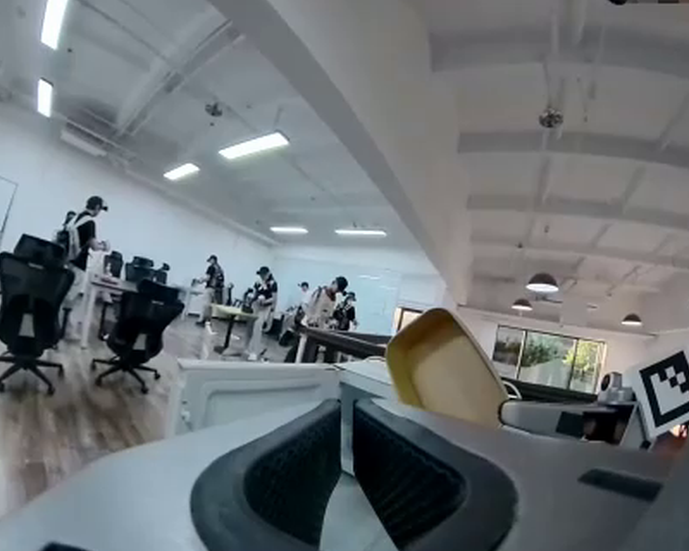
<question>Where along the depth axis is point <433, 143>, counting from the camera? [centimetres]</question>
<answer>Approx. 237.4 centimetres</answer>
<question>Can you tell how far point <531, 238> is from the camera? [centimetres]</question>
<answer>Approx. 464.8 centimetres</answer>
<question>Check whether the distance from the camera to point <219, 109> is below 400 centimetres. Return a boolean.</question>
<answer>True</answer>
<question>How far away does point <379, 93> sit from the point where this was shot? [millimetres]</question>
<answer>Approx. 1421 millimetres</answer>
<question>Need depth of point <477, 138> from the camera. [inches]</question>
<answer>Approx. 118.7 inches</answer>
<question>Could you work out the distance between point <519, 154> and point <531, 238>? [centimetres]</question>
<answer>Approx. 248.5 centimetres</answer>
